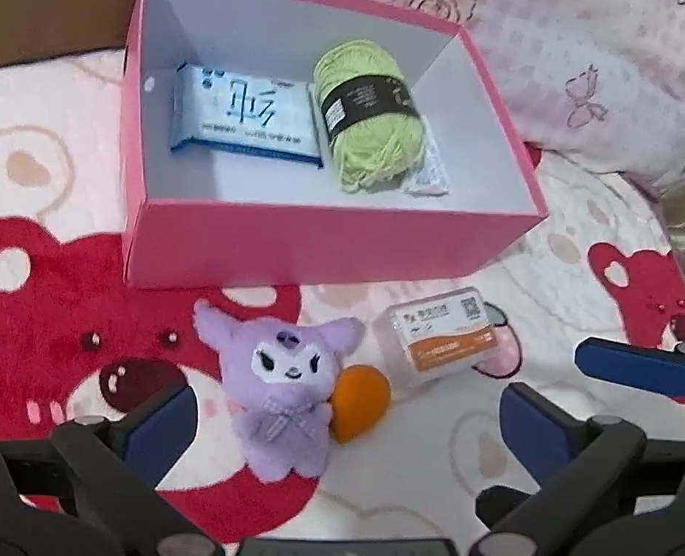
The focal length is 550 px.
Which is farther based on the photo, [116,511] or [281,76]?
[281,76]

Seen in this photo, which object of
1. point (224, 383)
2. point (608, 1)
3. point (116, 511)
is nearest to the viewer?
point (116, 511)

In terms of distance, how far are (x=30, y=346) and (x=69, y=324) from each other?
0.03 metres

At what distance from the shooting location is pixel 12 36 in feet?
1.22

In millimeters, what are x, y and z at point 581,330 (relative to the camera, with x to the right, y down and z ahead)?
(255, 57, 546)

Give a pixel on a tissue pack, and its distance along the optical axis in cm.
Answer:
(246, 122), 45.1 cm

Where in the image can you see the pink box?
(323, 243)

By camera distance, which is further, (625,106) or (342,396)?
(625,106)

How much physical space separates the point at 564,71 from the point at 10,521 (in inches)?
25.95

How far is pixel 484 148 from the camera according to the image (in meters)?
0.49

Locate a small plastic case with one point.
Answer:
(437, 338)

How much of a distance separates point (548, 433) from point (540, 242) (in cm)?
50.0

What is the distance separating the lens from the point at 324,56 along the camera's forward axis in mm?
494

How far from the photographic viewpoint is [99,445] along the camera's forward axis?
0.09m

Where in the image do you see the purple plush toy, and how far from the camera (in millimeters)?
(283, 390), 355 millimeters

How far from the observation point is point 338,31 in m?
0.47

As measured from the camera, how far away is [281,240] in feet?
1.16

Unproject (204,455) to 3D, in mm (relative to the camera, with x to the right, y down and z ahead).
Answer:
(-92, 119, 348)

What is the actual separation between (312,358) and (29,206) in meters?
0.24

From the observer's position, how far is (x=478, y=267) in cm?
49.9

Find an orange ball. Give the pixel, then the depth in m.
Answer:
(360, 393), 0.387 m

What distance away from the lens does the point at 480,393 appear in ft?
1.52
